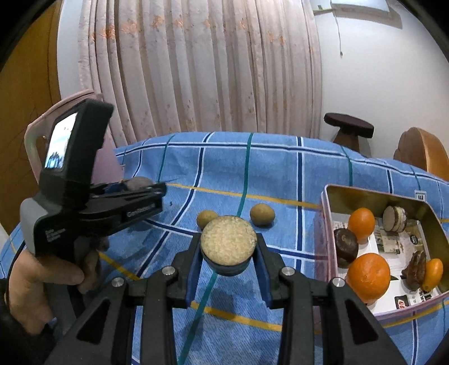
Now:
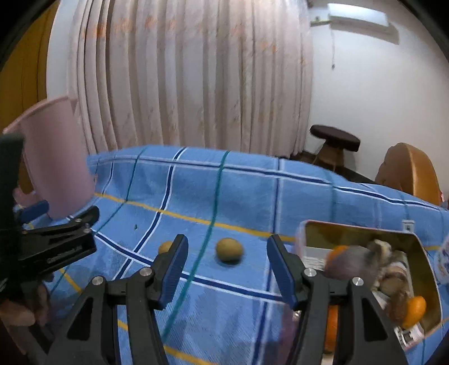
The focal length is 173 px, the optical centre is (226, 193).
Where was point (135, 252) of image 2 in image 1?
[172, 224]
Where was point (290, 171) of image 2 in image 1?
[310, 146]
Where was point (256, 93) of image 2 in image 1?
[268, 83]
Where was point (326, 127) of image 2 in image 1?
[340, 114]
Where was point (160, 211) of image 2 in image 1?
[194, 188]
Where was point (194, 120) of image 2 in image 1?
[211, 113]
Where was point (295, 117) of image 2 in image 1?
[308, 106]
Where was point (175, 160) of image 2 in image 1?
[205, 142]
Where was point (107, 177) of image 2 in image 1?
[135, 164]
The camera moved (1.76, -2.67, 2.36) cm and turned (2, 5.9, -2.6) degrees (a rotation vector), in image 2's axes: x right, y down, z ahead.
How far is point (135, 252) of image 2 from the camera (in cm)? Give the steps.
In image 1: (172, 224)
Lens distortion: too large to triangulate
Depth by eye ≈ 18.0 cm
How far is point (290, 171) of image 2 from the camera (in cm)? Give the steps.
In image 1: (310, 146)
Lens distortion: too large to triangulate
Depth by eye ≈ 21.9 cm
